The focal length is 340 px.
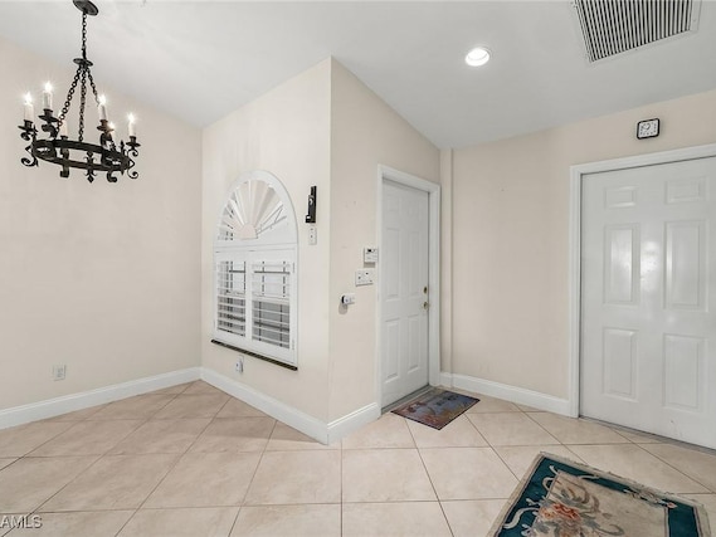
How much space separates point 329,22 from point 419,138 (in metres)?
1.43

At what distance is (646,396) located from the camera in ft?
8.54

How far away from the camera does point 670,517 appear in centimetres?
176

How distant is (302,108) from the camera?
105 inches

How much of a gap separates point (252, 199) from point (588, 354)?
10.7 ft

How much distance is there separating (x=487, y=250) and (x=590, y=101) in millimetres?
1440

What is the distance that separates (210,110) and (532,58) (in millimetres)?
2942

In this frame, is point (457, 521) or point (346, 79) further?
point (346, 79)

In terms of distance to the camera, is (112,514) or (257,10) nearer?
(112,514)

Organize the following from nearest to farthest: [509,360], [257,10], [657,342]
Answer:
[257,10]
[657,342]
[509,360]

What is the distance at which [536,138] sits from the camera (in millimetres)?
3060

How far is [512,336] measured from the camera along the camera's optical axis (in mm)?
3210

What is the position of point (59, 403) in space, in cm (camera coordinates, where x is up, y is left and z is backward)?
(-118, 261, -294)

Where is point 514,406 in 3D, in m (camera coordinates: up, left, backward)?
(-1.27, -1.43, -3.10)

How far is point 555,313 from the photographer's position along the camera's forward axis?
117 inches

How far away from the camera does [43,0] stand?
228 centimetres

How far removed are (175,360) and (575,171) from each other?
4.33 meters

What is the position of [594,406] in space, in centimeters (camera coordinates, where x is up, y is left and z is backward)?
(-116, -199, -283)

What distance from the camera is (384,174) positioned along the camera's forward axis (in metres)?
2.91

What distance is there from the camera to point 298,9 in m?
2.07

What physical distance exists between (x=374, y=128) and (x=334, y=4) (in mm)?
934

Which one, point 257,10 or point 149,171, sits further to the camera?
point 149,171

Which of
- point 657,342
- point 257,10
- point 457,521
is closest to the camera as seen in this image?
point 457,521
